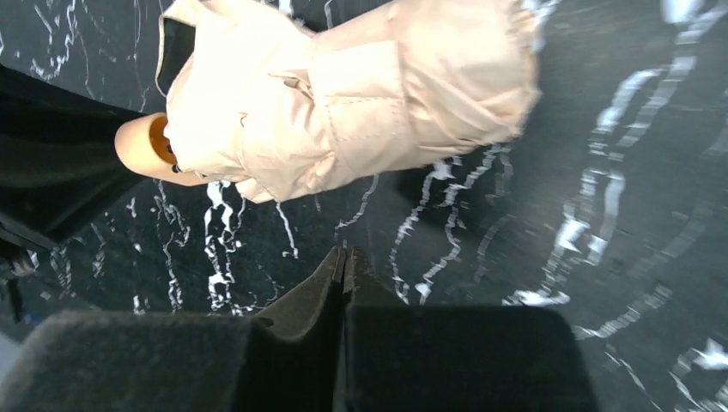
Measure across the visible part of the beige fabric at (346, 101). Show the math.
Real size ~ 14.4 cm
Edges: (167, 101), (535, 101)
Size in the image = 535 - 167 = 368 px
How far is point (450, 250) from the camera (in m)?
0.194
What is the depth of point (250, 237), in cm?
23.9
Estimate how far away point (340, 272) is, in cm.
11.0
